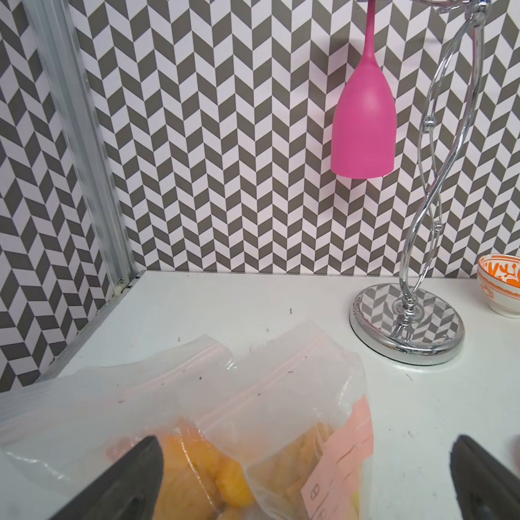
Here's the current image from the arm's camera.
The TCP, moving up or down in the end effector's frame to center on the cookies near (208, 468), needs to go 11.0 centimetres down.
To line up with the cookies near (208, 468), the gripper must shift left.
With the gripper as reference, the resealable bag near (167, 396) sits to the left.
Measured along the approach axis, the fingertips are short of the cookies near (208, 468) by 5.9 centimetres.
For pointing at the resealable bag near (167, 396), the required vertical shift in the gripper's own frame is down.
